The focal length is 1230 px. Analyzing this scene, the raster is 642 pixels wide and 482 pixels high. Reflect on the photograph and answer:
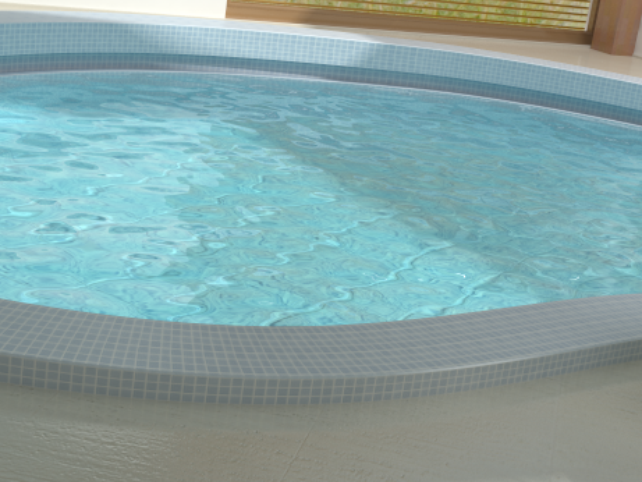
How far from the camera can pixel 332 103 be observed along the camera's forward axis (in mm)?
8642

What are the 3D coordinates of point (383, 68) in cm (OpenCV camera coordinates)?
(49, -133, 955)

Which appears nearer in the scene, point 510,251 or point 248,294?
point 248,294

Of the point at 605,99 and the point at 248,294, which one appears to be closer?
the point at 248,294

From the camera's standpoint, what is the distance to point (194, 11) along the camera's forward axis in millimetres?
9653

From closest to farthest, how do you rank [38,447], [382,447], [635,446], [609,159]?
[38,447]
[382,447]
[635,446]
[609,159]

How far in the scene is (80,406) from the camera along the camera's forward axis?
10.2 ft

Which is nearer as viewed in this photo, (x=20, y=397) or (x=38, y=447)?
(x=38, y=447)

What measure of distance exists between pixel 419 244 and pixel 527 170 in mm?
2037

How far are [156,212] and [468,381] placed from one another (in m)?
2.48

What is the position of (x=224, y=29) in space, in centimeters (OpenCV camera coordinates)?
(-68, -151, 897)

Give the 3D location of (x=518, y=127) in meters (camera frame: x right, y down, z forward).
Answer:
(1.43, -0.82, 8.85)

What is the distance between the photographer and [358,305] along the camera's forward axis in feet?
15.8

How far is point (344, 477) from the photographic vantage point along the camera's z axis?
2.93m

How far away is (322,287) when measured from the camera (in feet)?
16.3

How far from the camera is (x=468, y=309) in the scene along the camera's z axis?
4953 millimetres

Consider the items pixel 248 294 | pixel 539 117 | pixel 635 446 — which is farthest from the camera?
pixel 539 117

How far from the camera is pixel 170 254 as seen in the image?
5109 millimetres

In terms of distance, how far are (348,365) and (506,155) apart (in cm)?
472

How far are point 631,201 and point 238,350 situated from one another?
14.3 ft

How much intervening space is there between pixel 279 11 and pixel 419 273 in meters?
5.37

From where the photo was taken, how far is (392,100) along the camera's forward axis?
9091 mm

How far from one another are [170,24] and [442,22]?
3.25 meters
